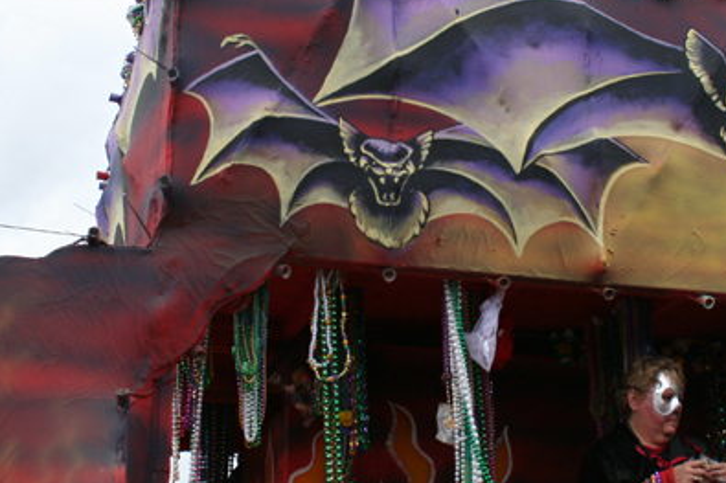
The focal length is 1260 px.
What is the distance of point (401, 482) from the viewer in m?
7.35

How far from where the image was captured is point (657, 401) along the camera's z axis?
629 cm

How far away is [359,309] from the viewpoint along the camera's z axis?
651 centimetres

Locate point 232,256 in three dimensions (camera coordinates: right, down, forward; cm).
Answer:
(-59, 7, 578)

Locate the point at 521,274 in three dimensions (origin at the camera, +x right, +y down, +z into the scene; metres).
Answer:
(0.77, 0.16, 6.11)

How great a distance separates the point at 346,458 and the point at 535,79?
223 cm

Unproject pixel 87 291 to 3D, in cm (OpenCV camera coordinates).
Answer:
(-120, 22, 559)

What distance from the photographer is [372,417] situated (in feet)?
24.4

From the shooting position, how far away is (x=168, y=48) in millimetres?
6015

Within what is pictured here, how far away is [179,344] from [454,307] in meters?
1.37

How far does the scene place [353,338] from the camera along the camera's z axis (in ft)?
21.1

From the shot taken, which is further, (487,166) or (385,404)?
(385,404)

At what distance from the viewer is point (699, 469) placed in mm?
5942

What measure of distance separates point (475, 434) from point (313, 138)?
1.62 meters

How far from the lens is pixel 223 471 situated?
8.35 metres

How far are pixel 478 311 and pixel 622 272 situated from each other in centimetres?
76

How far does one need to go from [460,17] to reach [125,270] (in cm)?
210

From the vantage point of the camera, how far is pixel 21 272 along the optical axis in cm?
555

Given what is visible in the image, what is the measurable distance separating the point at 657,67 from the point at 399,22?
4.64 ft

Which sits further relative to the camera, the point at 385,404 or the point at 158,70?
the point at 385,404

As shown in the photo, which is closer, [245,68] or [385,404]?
[245,68]
